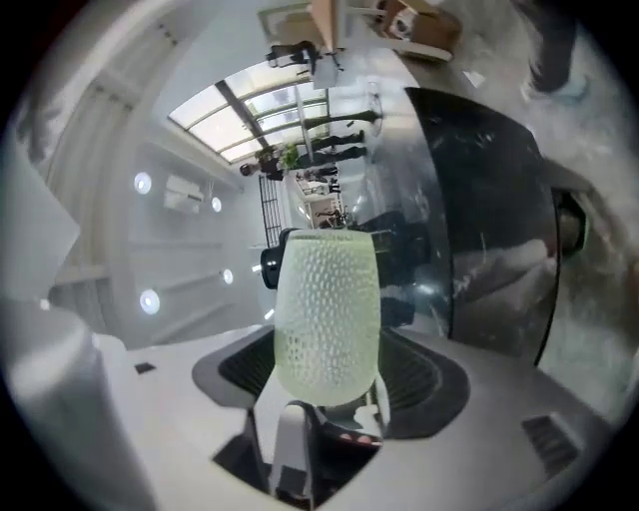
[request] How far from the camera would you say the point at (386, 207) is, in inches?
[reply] 9.9 inches.
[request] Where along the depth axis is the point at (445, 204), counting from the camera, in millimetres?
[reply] 116 millimetres.
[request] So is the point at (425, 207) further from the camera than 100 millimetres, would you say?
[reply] Yep.
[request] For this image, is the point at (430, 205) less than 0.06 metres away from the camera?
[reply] Nope.
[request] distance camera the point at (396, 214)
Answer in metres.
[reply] 0.217 metres.
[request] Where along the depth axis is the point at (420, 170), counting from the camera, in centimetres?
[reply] 13.8 centimetres.
